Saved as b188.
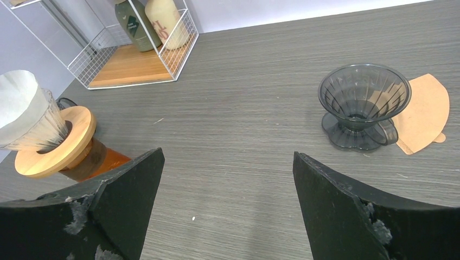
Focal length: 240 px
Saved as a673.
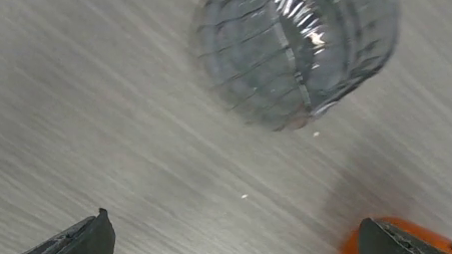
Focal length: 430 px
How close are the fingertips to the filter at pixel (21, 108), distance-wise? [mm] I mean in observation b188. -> 265 mm
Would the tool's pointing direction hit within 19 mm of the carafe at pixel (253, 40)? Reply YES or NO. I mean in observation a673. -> YES
